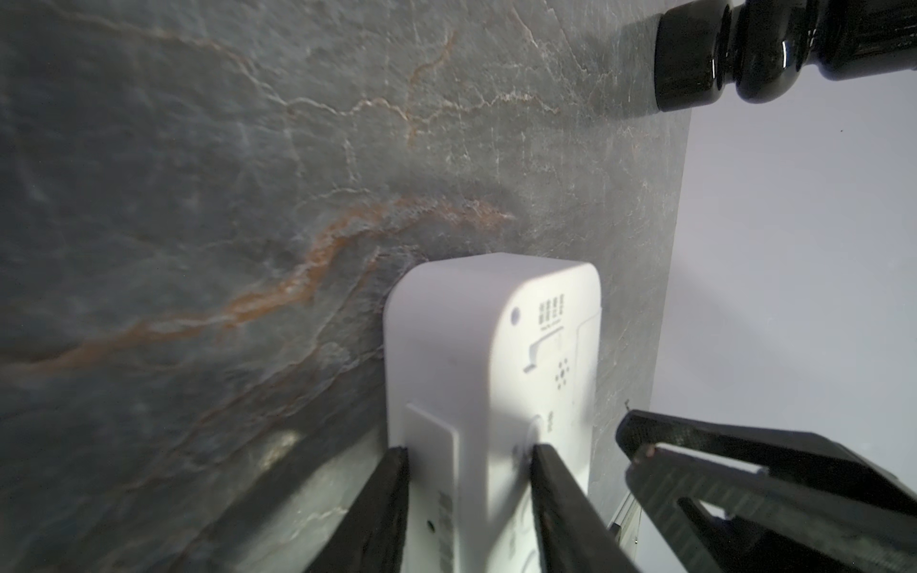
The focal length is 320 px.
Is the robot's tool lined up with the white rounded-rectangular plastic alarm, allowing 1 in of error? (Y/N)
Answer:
N
